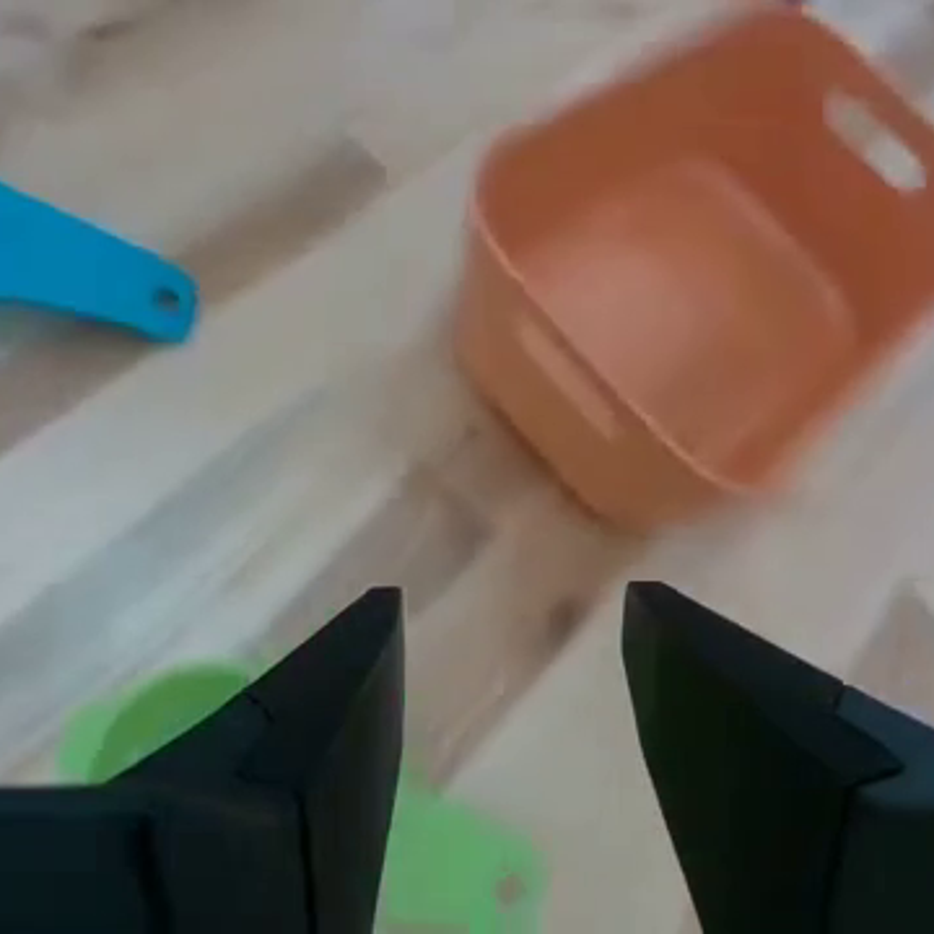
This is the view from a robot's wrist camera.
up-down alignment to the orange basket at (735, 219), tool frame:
Up 3.5 cm.
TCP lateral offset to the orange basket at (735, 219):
Right 13.1 cm.
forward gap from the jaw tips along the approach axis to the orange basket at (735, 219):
32.0 cm.
